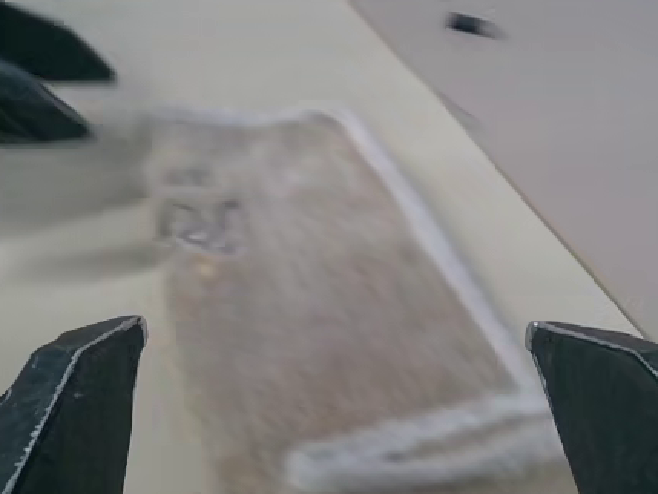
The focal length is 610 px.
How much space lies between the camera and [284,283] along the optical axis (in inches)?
9.55

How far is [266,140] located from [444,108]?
10.8cm

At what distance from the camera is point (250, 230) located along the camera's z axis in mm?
261

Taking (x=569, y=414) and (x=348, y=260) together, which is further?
(x=348, y=260)

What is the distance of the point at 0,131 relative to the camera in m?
0.225

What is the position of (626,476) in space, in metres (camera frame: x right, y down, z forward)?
(0.038, 0.029, 0.078)

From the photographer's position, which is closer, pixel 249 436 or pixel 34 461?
pixel 34 461

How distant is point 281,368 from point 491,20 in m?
0.324

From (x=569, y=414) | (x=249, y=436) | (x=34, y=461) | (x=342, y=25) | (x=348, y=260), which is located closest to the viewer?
(x=34, y=461)

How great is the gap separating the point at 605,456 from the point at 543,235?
0.700 feet

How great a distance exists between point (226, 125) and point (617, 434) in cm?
26.6

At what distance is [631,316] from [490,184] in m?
0.089

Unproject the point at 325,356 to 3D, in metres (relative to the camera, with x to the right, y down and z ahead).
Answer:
(-0.001, 0.040, 0.219)

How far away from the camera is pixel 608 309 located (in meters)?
0.258

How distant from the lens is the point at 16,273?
0.773ft

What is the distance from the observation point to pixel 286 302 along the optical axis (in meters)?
0.236

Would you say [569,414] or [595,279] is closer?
[569,414]

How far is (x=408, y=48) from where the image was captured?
15.62 inches

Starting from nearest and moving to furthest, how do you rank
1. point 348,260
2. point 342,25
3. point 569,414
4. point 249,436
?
1. point 569,414
2. point 249,436
3. point 348,260
4. point 342,25

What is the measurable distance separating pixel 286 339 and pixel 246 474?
0.054 m

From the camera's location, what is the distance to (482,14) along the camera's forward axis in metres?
0.438

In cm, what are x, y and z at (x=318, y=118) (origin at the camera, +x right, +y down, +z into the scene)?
(-0.6, -6.8, 32.7)

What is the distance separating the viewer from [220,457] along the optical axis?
19.0cm
